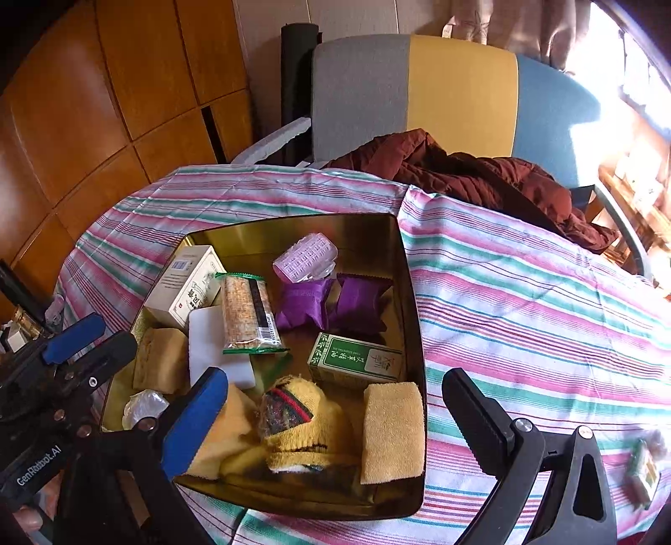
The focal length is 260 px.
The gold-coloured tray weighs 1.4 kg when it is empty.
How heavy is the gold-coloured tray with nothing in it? 1.4 kg
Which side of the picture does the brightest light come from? The upper right
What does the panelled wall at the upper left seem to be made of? Wood
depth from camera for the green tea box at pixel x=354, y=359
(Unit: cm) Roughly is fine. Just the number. 19
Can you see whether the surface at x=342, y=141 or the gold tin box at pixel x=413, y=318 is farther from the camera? surface at x=342, y=141
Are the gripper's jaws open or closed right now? The jaws are open.
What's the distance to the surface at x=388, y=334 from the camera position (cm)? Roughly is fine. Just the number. 24
